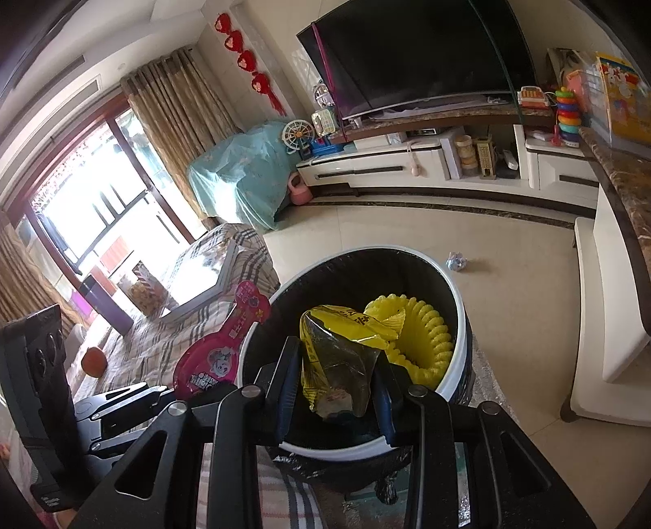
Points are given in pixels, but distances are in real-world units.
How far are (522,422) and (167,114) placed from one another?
125.62 inches

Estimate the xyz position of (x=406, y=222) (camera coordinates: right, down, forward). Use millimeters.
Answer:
(372, -281, 1180)

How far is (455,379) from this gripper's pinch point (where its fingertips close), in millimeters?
79

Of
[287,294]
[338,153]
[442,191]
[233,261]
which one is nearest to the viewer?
[287,294]

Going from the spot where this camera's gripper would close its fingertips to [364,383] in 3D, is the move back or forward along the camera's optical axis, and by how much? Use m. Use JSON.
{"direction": "back", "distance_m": 0.031}

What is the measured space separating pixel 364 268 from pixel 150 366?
0.381 metres

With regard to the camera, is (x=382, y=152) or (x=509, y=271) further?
(x=382, y=152)

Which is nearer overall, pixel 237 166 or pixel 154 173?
pixel 237 166

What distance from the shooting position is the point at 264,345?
0.245 meters

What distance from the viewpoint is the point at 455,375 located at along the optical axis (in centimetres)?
13.1

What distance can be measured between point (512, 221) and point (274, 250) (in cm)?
136.1

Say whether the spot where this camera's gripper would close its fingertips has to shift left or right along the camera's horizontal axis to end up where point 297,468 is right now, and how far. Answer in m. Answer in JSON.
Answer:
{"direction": "left", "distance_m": 0.025}

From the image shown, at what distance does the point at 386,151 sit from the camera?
1181 mm

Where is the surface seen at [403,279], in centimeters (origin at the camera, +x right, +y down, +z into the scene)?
(7.2, 0.0, 24.3)

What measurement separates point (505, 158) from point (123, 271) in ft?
5.035

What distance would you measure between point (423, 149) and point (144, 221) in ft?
12.804

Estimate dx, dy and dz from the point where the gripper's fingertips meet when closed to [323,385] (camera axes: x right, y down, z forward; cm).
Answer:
(-0.4, 1.0, -2.6)

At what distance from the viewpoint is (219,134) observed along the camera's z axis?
2.207 m

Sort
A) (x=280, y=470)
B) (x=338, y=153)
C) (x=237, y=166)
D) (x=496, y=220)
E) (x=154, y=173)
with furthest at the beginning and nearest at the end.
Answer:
(x=154, y=173)
(x=237, y=166)
(x=338, y=153)
(x=496, y=220)
(x=280, y=470)

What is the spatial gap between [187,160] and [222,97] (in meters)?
0.847

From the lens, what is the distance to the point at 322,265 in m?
0.272

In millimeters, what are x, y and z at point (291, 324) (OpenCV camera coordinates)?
(-44, 49, 271)

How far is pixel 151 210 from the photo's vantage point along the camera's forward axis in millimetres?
3076

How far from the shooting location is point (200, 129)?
6.672 feet

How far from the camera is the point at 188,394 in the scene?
13.1 centimetres

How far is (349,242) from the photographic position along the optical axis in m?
1.273

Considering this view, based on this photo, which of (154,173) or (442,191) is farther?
(154,173)
